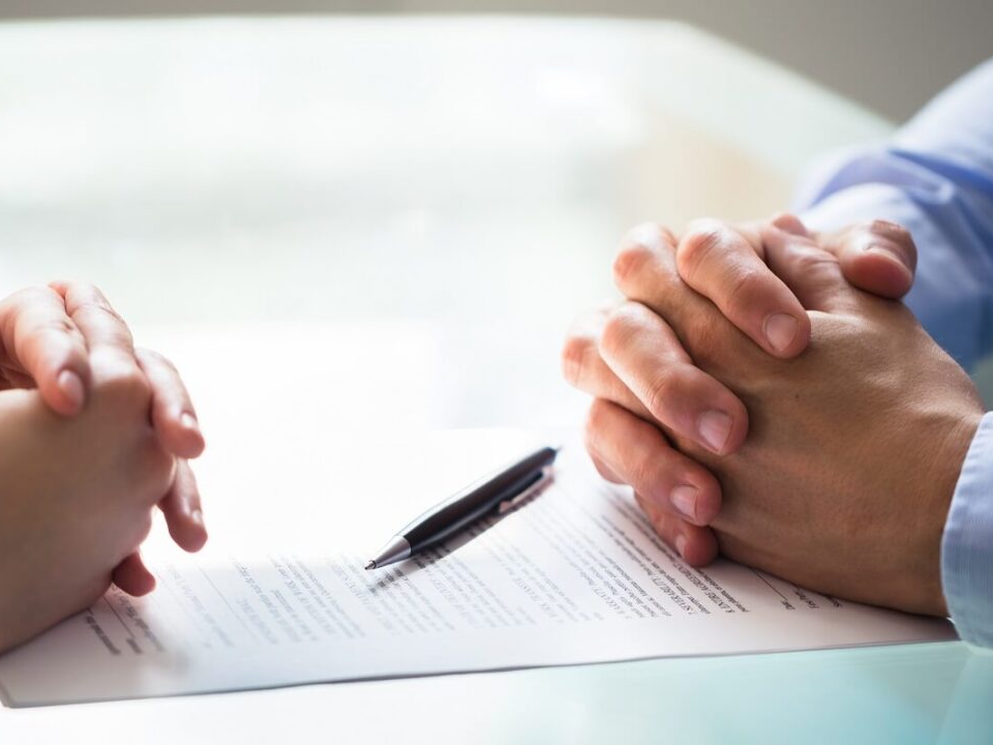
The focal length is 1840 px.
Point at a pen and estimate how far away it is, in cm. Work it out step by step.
Pixel: (469, 507)
Endpoints: (364, 567), (557, 455)
Size in the image = √((557 - 364)² + (567 - 455)²) = 223 px
Actual size ≈ 7.3 cm
Depth = focal length · actual size / size in the image = 1840 · 7.3 / 223 = 60.2 cm
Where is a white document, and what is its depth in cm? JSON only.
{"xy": [425, 600], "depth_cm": 55.3}
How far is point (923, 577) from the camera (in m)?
0.555
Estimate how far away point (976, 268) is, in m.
0.780
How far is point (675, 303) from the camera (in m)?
0.628
